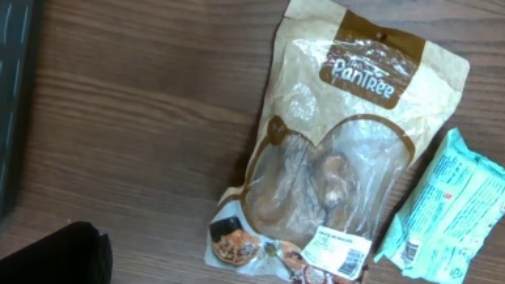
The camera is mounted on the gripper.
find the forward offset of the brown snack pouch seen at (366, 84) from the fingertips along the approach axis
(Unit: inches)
about 9.3 in
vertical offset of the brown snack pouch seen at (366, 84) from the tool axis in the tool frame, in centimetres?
6.6 cm down
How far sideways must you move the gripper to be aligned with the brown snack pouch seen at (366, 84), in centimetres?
4.6 cm right
